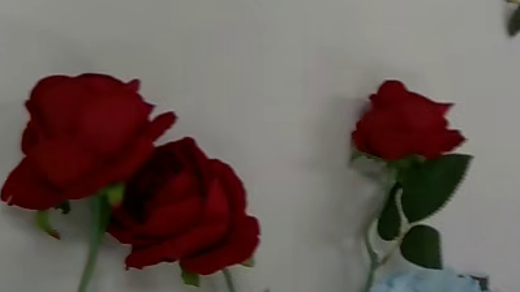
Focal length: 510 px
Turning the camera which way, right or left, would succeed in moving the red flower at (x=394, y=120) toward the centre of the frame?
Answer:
right
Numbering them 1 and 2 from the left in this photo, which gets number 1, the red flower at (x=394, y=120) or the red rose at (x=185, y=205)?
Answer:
the red rose
